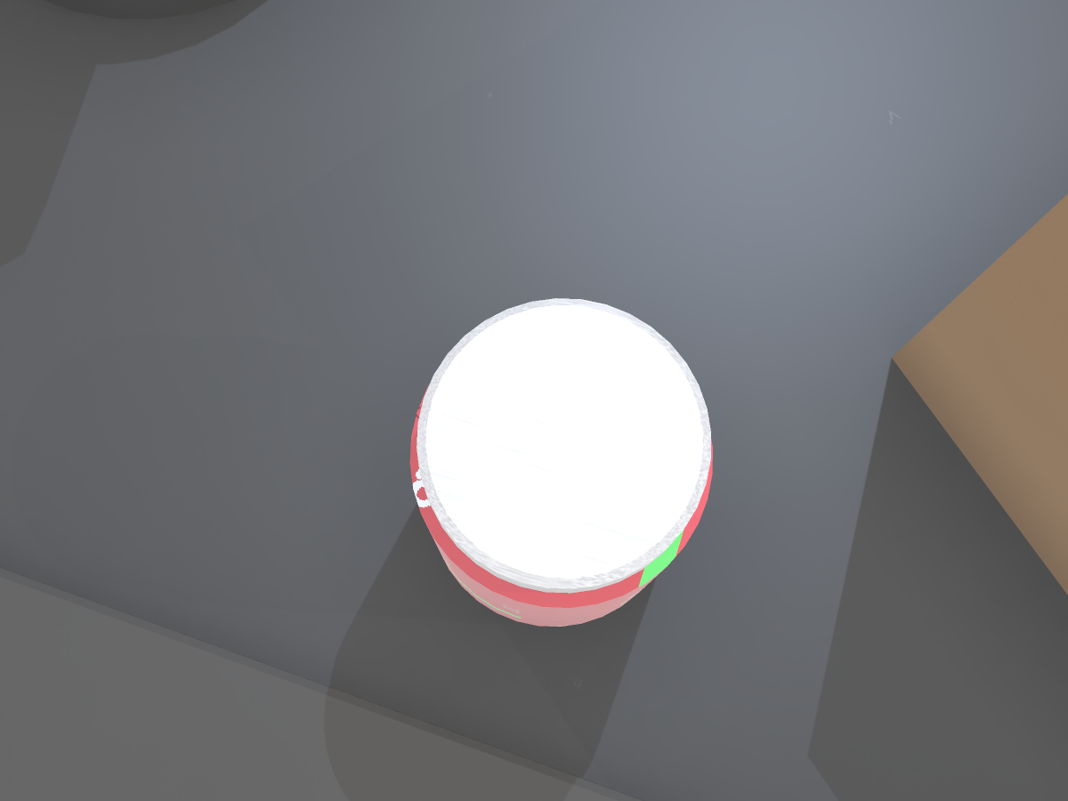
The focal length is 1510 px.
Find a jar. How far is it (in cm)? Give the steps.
Pixel: (561, 459)
Edge pixels: (491, 318), (635, 594)
Span in pixels = sqrt((635 - 491)**2 + (594 - 318)**2) = 311 px
Actual span ~ 6.6 cm
Depth = focal length * actual span / span in pixels = 1510 * 6.6 / 311 = 32.0 cm
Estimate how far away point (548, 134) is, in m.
0.426
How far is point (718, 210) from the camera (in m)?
0.423
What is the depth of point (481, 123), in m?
0.427
